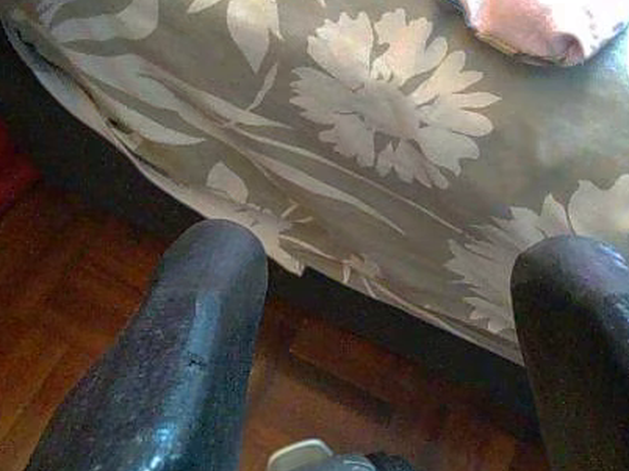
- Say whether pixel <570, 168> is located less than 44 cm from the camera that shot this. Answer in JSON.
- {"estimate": true}
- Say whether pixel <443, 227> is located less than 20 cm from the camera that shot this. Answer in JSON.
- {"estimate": false}
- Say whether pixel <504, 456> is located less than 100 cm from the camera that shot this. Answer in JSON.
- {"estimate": true}
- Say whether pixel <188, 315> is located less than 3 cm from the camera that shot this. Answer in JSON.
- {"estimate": false}
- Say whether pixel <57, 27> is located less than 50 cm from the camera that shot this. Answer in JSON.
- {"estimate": true}
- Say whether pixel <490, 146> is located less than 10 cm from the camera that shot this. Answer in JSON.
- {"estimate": false}
